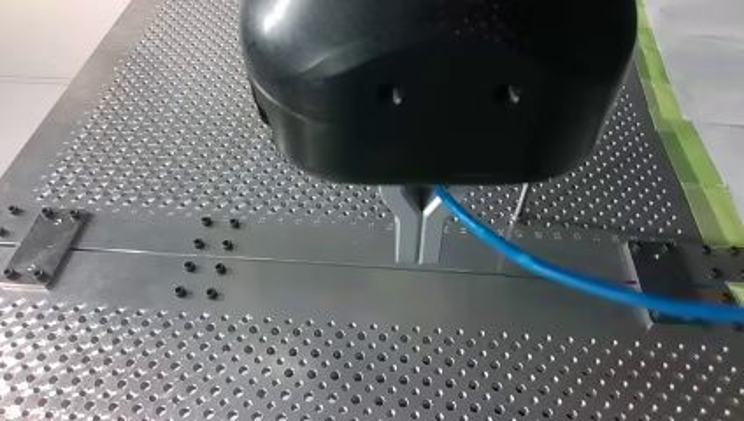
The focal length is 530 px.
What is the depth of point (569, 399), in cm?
45.4
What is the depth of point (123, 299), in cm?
51.2
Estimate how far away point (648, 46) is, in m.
0.812
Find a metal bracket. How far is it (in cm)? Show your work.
Location: (28, 272)
Endpoints: (21, 287), (68, 211)
Apparent span = sqrt((68 - 21)**2 + (287 - 211)**2) = 89 px
Real span ~ 9.5 cm
Distance = focal length * real span / apparent span = 530 * 9.5 / 89 = 56.6 cm
